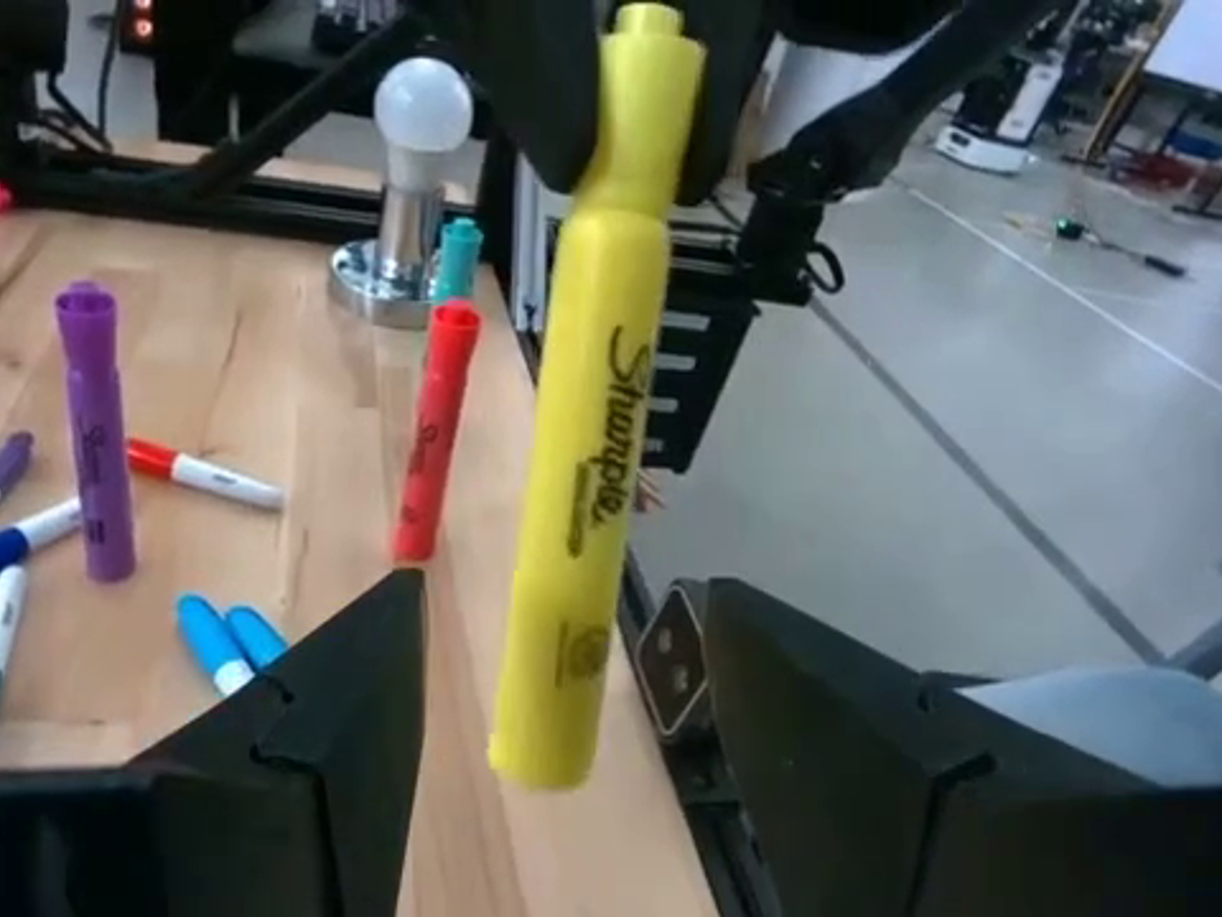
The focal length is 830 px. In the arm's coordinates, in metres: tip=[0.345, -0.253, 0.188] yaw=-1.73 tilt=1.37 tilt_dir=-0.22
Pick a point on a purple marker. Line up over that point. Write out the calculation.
Purple marker: at (92, 459)
Where the gripper would land: below the picture
Offset right in the picture ≈ -0.127 m
Offset up in the picture ≈ 0.162 m
Picture right, in the arm's axes = (cos(yaw), sin(yaw)) = (cos(-1.73), sin(-1.73)) = (-0.159, -0.987)
Picture up, in the arm's axes = (-sin(yaw), cos(yaw)) = (0.987, -0.159)
Move = offset right × picture right + offset up × picture up = -0.127 × (-0.159, -0.987) + 0.162 × (0.987, -0.159) = (0.180, 0.100) m
New position = tip + move = (0.345, -0.253) + (0.180, 0.100) = (0.525, -0.153) m
Distance to move = √(0.180² + 0.100²) = 0.206 m
Lined up before moving (within 0.02 m)? 0.206 ≥ 0.02, so no
